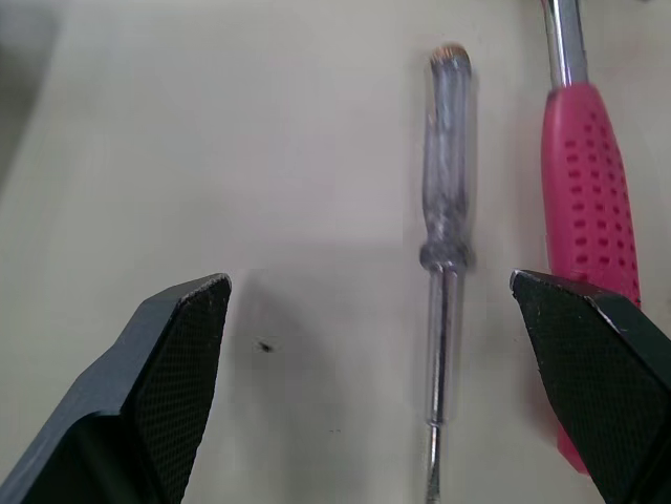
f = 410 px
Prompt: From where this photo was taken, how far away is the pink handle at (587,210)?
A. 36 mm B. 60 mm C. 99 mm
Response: C

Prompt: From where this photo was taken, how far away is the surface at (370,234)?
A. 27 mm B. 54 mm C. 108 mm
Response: C

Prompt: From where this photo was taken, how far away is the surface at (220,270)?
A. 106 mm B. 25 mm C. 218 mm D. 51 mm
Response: A

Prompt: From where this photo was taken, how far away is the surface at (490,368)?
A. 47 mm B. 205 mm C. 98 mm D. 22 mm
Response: C

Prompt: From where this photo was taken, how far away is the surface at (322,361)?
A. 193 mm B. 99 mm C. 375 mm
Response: B

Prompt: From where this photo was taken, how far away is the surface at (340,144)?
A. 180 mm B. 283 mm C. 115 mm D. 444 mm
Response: C

